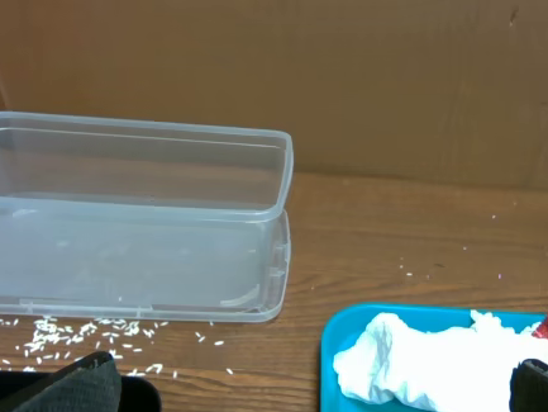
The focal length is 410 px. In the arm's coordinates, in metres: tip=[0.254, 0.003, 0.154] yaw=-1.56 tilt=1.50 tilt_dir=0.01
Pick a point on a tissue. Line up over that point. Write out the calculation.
Tissue: pixel (418, 361)
Going straight down, the gripper lands: below the picture
Offset right in the picture ~ 0.077 m
Offset up in the picture ~ 0.123 m
Picture right, in the arm's axes = (cos(yaw), sin(yaw)) = (cos(-1.56), sin(-1.56)) = (0.011, -1.000)
Picture up, in the arm's axes = (-sin(yaw), cos(yaw)) = (1.000, 0.011)
Move = offset right * picture right + offset up * picture up = 0.077 * (0.011, -1.000) + 0.123 * (1.000, 0.011) = (0.124, -0.076) m
Target = tip + move = (0.254, 0.003) + (0.124, -0.076) = (0.378, -0.073) m
Distance to move = sqrt(0.124**2 + (-0.076)**2) = 0.145 m
Lined up before moving (within 0.02 m)? 0.145 >= 0.02, so no
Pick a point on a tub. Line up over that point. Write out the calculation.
Tub: pixel (103, 216)
Going straight down, the gripper lands: below the picture
Offset right in the picture ~ -0.147 m
Offset up in the picture ~ 0.190 m
Picture right, in the arm's axes = (cos(yaw), sin(yaw)) = (cos(-1.56), sin(-1.56)) = (0.011, -1.000)
Picture up, in the arm's axes = (-sin(yaw), cos(yaw)) = (1.000, 0.011)
Move = offset right * picture right + offset up * picture up = -0.147 * (0.011, -1.000) + 0.190 * (1.000, 0.011) = (0.188, 0.149) m
Target = tip + move = (0.254, 0.003) + (0.188, 0.149) = (0.442, 0.152) m
Distance to move = sqrt(0.188**2 + 0.149**2) = 0.240 m
Lined up before moving (within 0.02 m)? 0.240 >= 0.02, so no
